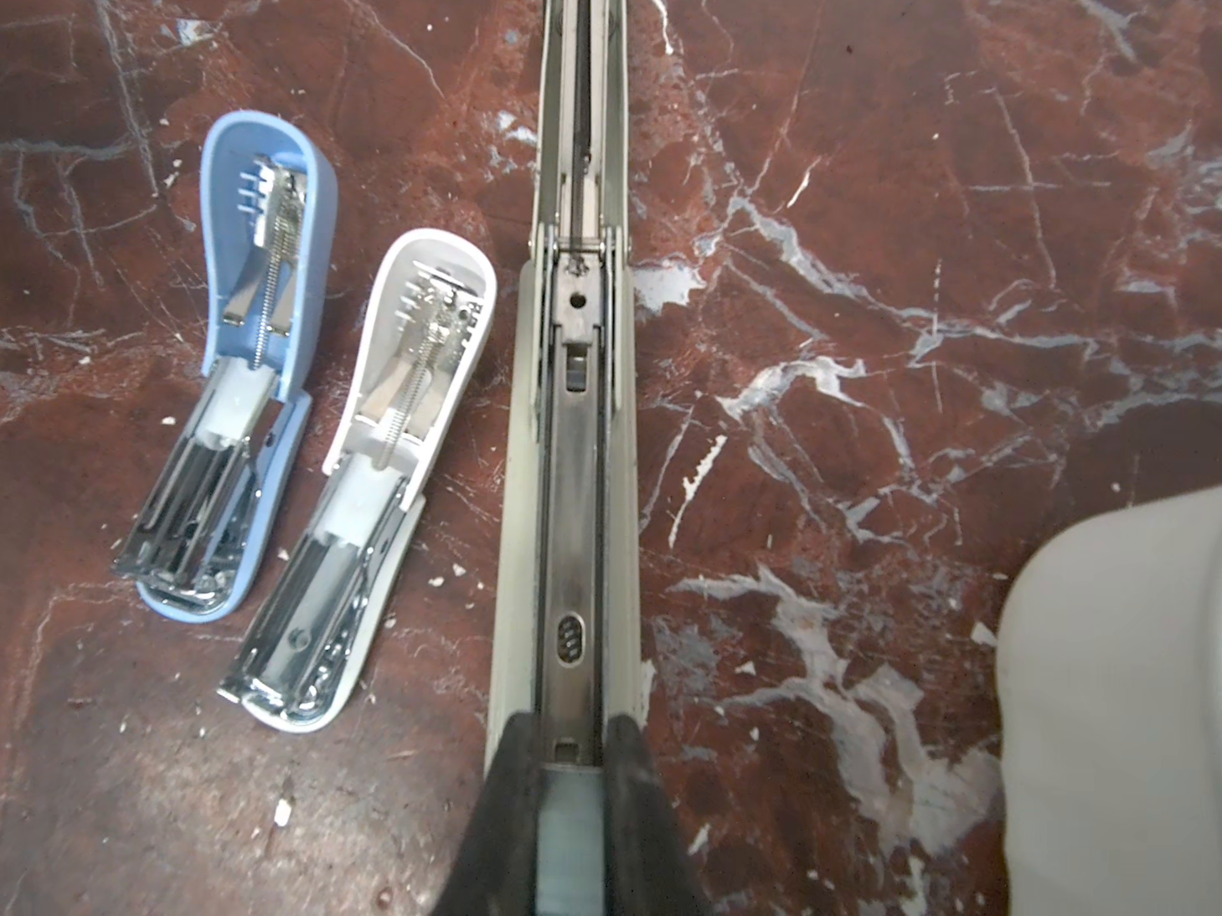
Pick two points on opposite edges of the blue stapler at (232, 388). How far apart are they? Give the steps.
True size ~ 11.1 cm
Edge pixels: (183, 620), (289, 125)
Size in pixels = sqrt((289 - 183)**2 + (620 - 125)**2) = 506 px
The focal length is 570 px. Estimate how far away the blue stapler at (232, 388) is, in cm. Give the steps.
Depth = focal length * true size / size in pixels = 570 * 11.1 / 506 = 12.5 cm
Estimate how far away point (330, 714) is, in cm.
13.2
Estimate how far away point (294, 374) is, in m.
0.14
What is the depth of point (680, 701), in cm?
13.8
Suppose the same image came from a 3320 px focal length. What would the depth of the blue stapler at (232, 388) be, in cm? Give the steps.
Depth = focal length * true size / size in pixels = 3320 * 11.1 / 506 = 72.8 cm
